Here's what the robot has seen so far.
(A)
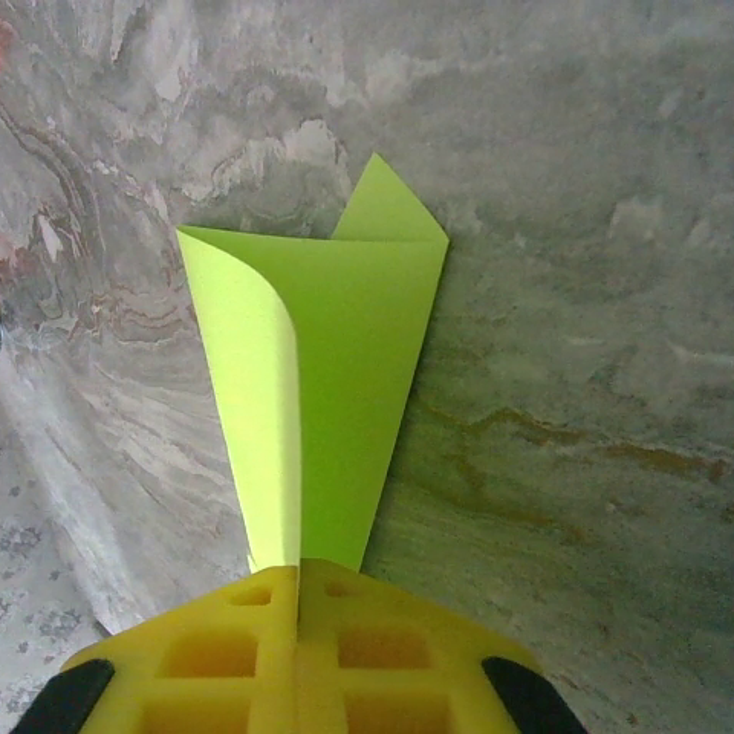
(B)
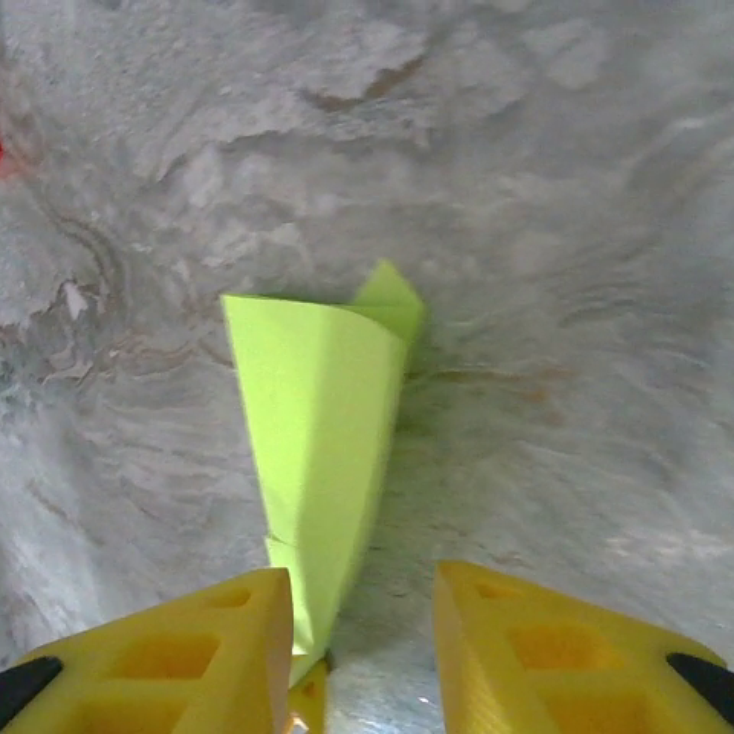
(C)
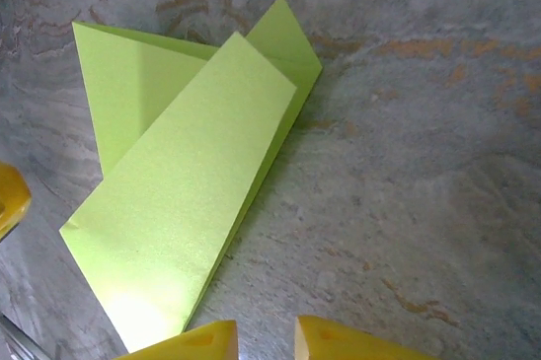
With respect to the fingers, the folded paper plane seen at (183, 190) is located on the left.
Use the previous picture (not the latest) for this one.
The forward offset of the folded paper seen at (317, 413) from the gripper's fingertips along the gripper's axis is four inches.
